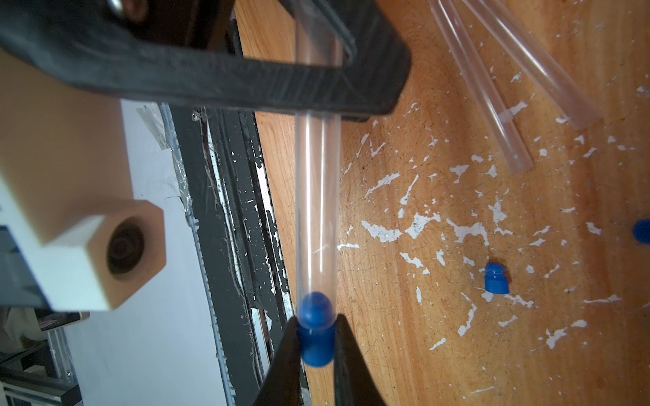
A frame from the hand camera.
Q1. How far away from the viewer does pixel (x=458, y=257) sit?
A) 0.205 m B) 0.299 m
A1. A) 0.205 m

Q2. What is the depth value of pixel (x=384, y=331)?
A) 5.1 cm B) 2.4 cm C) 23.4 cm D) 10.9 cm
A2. C) 23.4 cm

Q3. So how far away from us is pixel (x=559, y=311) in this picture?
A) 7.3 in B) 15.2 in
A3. A) 7.3 in

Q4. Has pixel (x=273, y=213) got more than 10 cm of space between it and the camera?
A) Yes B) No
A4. A) Yes

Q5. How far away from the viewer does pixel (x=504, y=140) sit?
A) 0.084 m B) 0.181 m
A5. B) 0.181 m

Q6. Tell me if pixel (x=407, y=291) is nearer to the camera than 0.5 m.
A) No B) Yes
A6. B) Yes

